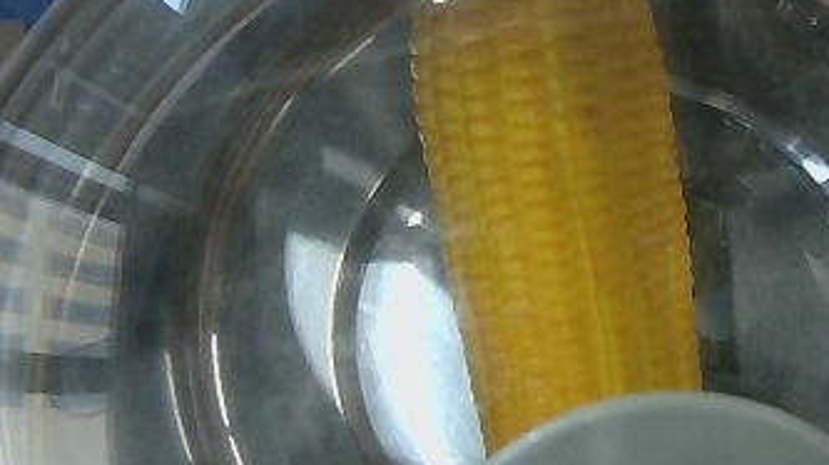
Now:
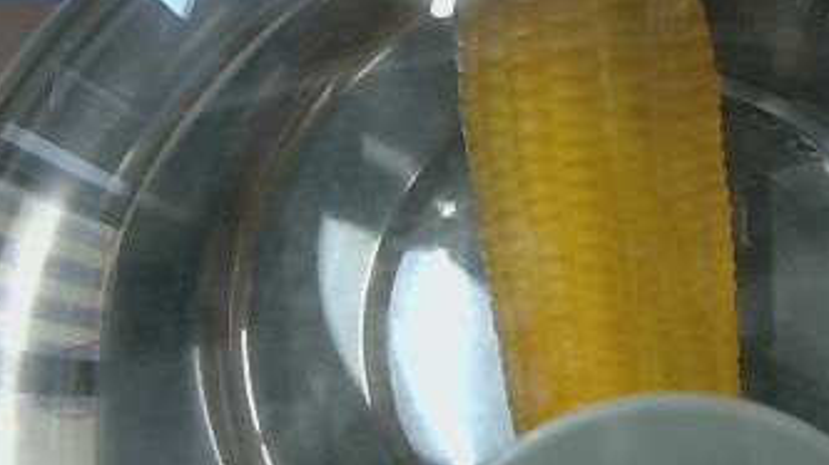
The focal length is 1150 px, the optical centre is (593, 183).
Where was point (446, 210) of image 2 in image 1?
[408, 216]
